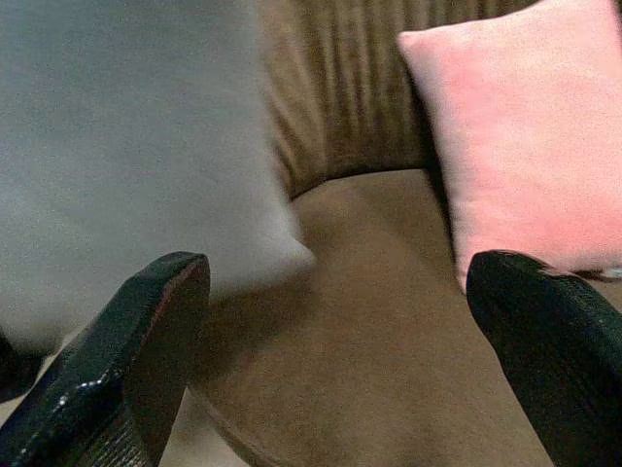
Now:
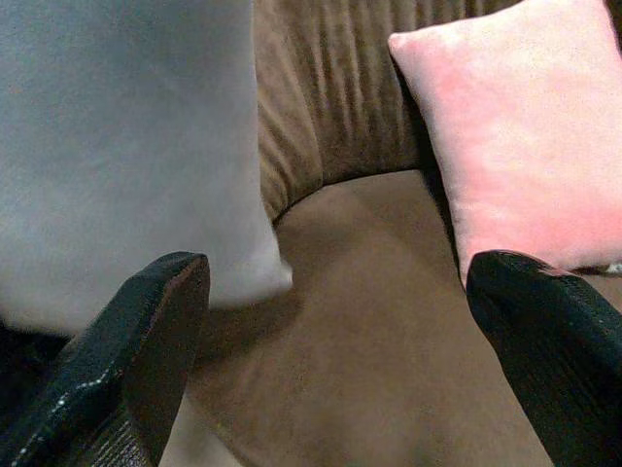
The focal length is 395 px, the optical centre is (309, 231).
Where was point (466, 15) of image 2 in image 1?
[476, 16]
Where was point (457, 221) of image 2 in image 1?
[456, 219]
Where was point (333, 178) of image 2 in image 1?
[337, 173]
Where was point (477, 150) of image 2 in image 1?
[481, 149]
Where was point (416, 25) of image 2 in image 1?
[427, 24]
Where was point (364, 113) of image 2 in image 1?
[372, 109]
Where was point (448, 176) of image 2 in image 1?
[450, 174]
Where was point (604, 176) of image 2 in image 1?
[604, 180]
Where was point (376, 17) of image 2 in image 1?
[387, 15]
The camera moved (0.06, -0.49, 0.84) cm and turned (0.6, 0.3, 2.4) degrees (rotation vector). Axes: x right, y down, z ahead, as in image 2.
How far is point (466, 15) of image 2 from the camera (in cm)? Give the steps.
Match in image 1: (476, 16)
Lens distortion: small
Without the rotation = (476, 16) rotated by (-0.6, -0.3, -2.4) degrees = (464, 15)
Shift in x = 464 − 466 = -2 px, too small to triangulate
Estimated depth ≈ 57.6 cm
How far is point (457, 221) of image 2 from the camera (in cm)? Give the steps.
Match in image 1: (456, 219)
Lens distortion: small
Without the rotation = (456, 219) rotated by (-0.6, -0.3, -2.4) degrees = (453, 217)
Shift in x = 453 − 457 = -4 px, too small to triangulate
Estimated depth ≈ 47.1 cm
